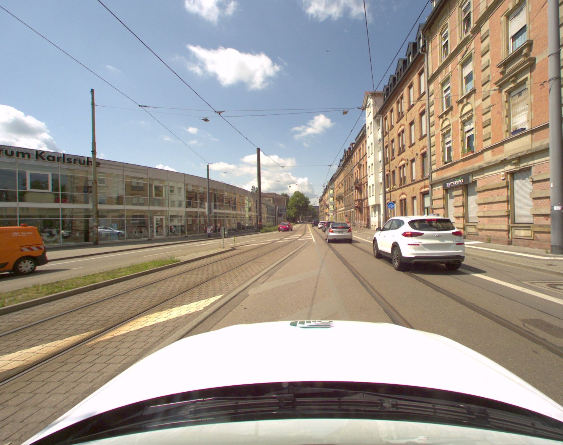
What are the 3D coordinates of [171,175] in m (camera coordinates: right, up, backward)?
(-11.54, 4.91, -29.68)

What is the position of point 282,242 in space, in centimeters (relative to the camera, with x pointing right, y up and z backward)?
(17, -144, -1943)

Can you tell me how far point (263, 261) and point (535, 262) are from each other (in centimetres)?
902

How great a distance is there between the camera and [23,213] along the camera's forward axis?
2184 cm

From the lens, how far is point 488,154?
1251 centimetres

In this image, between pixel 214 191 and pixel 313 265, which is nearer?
pixel 313 265

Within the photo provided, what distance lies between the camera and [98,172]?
2404 centimetres

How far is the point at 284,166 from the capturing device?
19.3 m

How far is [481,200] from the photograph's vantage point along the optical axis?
1335 centimetres

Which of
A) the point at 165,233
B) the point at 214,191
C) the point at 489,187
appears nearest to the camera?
the point at 489,187

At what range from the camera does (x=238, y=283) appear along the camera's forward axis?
271 inches

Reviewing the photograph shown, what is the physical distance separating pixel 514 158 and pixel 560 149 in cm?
211

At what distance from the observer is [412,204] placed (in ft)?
75.0

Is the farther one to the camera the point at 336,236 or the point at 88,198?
the point at 88,198

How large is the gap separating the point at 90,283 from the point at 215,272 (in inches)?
122

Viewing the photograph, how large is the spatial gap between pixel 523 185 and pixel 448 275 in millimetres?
7976

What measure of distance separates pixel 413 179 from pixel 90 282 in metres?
23.1

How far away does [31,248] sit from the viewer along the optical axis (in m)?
11.0

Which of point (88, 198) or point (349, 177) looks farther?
point (349, 177)

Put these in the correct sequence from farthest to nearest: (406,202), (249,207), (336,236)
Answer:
(249,207)
(406,202)
(336,236)

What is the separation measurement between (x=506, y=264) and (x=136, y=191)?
34089 millimetres

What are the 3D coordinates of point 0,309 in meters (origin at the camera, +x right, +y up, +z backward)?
(-5.27, -1.62, -5.62)

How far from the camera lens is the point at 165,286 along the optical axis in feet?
23.1
